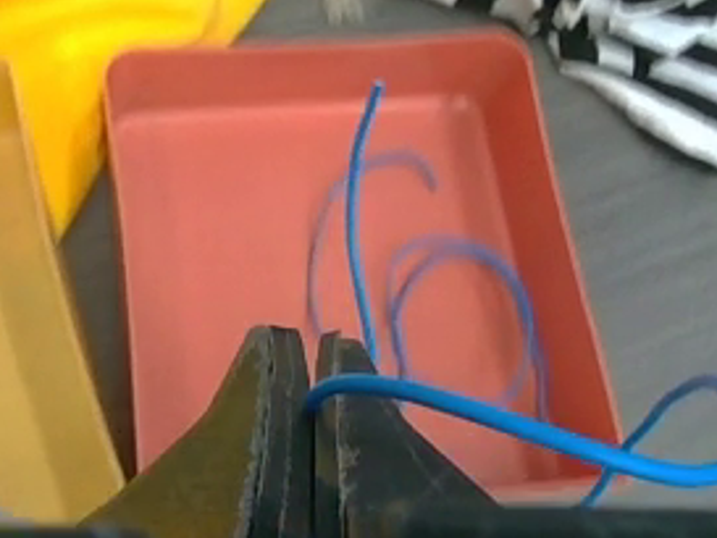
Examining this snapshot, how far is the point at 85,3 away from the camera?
0.424m

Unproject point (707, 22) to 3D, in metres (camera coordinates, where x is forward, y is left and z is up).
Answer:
(0.522, -0.177, 0.126)

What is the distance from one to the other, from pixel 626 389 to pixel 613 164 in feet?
0.368

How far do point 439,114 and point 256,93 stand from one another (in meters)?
0.092

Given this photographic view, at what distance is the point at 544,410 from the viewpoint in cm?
45.6

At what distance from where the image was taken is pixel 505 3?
0.498 metres

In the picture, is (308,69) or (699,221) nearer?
(308,69)

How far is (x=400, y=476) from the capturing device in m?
0.091

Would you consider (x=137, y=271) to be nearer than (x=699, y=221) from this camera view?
Yes

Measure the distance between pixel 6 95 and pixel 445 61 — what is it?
18.9cm

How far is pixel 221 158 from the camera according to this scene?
461 mm

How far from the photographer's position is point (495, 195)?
486 millimetres

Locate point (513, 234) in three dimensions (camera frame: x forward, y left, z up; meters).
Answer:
(0.476, -0.071, 0.016)

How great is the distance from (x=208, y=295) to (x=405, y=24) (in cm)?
16.9

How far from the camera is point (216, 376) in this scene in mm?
433

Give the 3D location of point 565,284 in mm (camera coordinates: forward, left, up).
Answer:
(429, -85, -6)

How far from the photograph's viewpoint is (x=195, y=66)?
1.395ft

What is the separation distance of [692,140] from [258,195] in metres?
0.214

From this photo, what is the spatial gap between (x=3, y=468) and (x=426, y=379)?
178 mm

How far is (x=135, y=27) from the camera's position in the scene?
43.3 cm
